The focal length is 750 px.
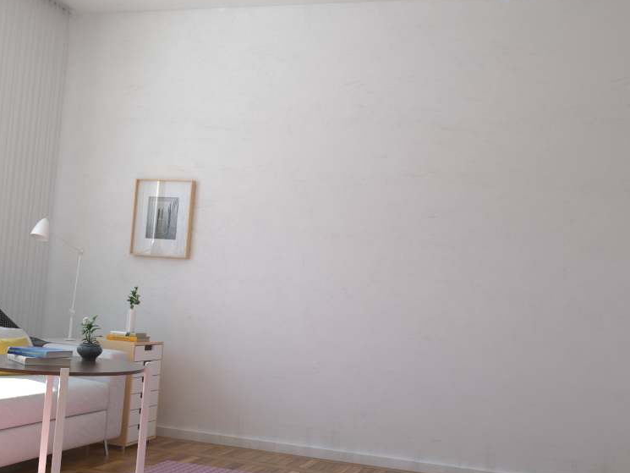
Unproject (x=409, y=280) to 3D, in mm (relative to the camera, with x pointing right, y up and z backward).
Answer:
(582, -271, -4584)

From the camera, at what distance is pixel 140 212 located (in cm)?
516

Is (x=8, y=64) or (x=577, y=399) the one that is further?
(x=8, y=64)

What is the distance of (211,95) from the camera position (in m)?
5.14

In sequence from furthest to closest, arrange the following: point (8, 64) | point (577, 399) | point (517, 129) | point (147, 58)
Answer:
point (147, 58) → point (8, 64) → point (517, 129) → point (577, 399)

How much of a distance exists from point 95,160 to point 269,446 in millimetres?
2347

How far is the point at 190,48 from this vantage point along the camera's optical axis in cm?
523

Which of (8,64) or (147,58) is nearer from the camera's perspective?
(8,64)

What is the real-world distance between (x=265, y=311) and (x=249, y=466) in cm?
103

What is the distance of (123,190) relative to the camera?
5274mm

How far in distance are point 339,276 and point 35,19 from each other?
104 inches

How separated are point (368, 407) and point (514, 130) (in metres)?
1.90

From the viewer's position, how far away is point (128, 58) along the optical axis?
5.37m

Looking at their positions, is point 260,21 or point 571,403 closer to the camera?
point 571,403

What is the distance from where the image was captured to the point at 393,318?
4.59m

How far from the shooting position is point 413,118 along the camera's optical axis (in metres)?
4.69

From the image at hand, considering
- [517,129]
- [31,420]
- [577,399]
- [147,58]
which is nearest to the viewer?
[31,420]

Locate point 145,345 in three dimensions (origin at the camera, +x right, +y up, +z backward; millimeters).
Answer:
(-1089, -700, -4806)

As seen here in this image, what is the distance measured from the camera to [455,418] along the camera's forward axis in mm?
4409

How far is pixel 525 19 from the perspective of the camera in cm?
454

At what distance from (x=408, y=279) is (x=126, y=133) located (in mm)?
2250

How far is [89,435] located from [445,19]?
10.5ft

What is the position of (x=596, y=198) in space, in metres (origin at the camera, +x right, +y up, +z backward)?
(1.62, 0.22, -4.30)
